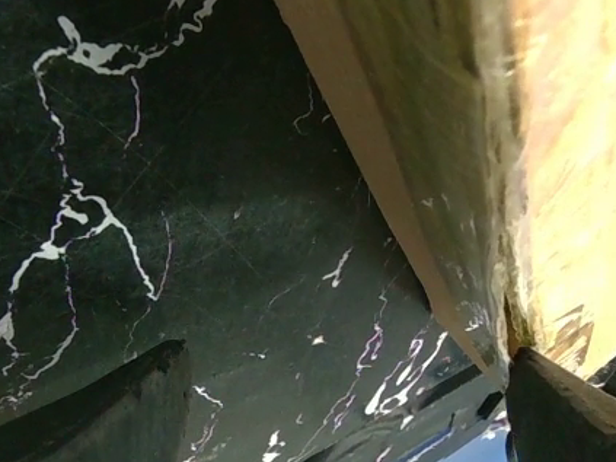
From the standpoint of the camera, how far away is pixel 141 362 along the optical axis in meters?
0.129

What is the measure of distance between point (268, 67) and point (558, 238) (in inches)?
2.55

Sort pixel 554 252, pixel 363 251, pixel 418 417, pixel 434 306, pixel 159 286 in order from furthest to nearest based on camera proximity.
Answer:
1. pixel 418 417
2. pixel 434 306
3. pixel 363 251
4. pixel 159 286
5. pixel 554 252

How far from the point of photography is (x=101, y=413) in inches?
3.92

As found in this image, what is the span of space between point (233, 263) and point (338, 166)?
3.5 centimetres

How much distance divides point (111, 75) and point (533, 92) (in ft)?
0.213

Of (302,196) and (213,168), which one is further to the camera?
(302,196)

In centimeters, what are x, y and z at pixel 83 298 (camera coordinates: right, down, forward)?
(-4.6, 1.4, 13.2)

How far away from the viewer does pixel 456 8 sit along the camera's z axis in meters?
0.081

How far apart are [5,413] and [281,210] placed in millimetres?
76

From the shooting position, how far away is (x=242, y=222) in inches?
5.81

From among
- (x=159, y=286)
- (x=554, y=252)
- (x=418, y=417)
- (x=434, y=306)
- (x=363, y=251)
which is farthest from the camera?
(x=418, y=417)

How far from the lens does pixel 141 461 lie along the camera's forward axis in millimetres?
116

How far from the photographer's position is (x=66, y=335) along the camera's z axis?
0.445ft

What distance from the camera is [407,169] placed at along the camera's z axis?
0.130m

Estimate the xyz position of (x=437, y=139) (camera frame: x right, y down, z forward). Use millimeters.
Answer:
(22, -15, 107)

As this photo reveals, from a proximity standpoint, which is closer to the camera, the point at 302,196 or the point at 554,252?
the point at 554,252

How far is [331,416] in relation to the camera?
0.272 metres

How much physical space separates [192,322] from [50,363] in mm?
36

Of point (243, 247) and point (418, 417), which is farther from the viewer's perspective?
point (418, 417)

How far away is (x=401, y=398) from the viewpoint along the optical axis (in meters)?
0.323

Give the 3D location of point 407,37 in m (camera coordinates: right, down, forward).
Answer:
(0.015, -0.028, 0.093)

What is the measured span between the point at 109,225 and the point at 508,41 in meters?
0.080
